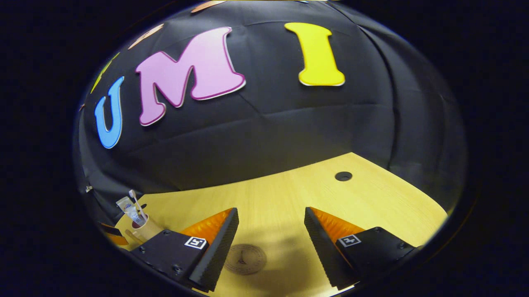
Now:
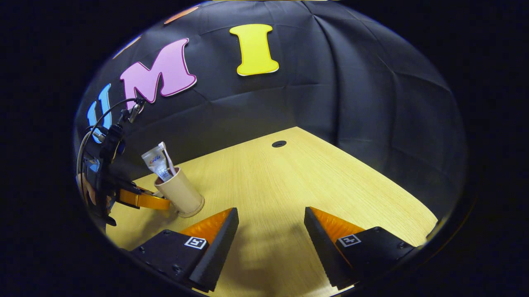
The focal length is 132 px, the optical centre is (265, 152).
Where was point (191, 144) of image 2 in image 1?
[228, 167]
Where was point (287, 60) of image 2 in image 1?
[350, 73]
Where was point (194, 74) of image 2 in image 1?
[242, 73]
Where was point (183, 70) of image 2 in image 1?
[226, 66]
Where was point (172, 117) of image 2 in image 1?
[206, 130]
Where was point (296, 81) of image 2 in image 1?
[359, 100]
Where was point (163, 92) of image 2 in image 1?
[195, 94]
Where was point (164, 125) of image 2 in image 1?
[195, 140]
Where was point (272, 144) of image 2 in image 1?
[335, 176]
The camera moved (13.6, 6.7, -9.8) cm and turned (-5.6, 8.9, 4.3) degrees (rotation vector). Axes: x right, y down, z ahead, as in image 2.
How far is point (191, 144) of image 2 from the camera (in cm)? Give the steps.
In image 1: (228, 167)
Lens distortion: too large to triangulate
Depth ~ 51.8 cm
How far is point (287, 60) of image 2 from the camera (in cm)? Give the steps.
In image 1: (350, 73)
Lens distortion: too large to triangulate
Depth ~ 41.7 cm
